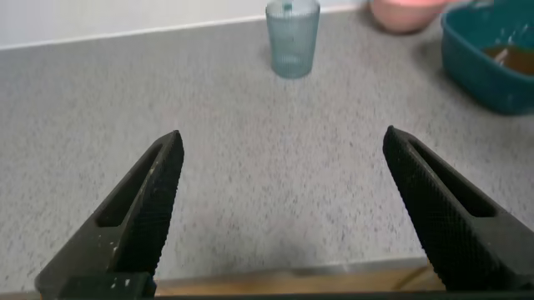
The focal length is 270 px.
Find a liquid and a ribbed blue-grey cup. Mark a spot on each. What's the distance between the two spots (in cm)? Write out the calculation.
Liquid: pixel (512, 57), depth: about 44.1 cm
Ribbed blue-grey cup: pixel (282, 26), depth: about 40.1 cm
Difference in the image plane: about 38.5 cm
Depth difference = 44.1 - 40.1 = 4.0 cm
Distance = sqrt(difference in the image plane^2 + depth difference^2) = sqrt(38.5^2 + 4.0^2) = 38.7 cm
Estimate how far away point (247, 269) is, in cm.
28.2
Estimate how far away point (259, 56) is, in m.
0.533
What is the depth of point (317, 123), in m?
0.405
